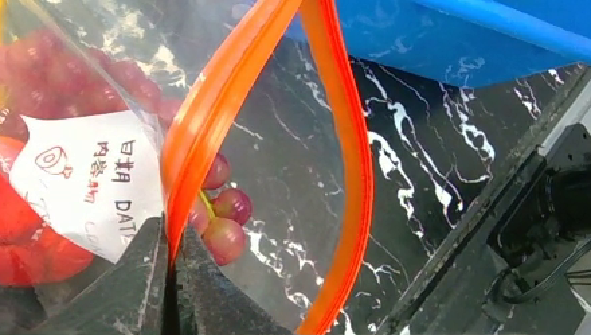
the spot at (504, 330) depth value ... 0.503 metres
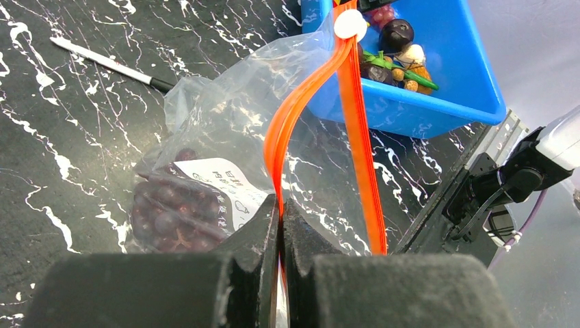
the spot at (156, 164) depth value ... 0.344 metres
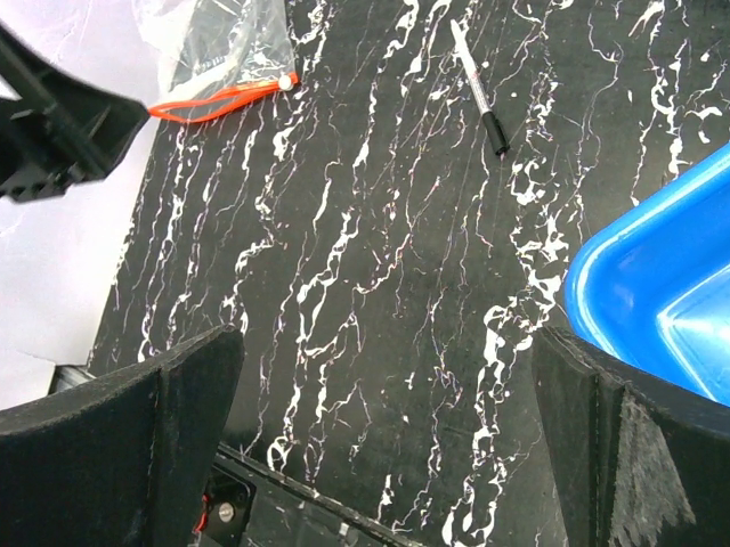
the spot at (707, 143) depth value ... 0.352 metres
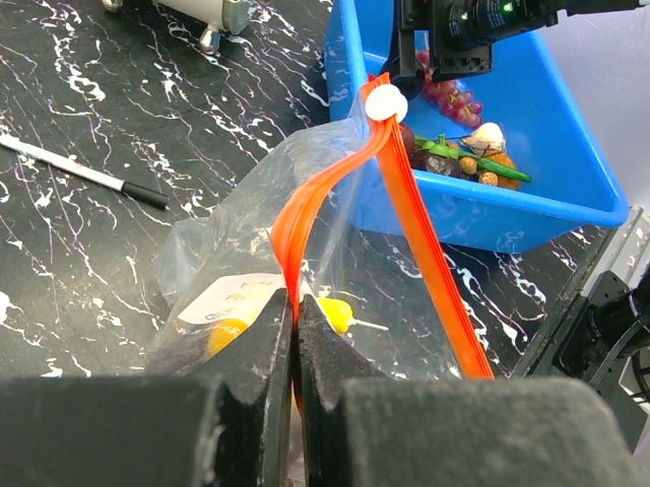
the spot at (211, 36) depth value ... 0.528 metres
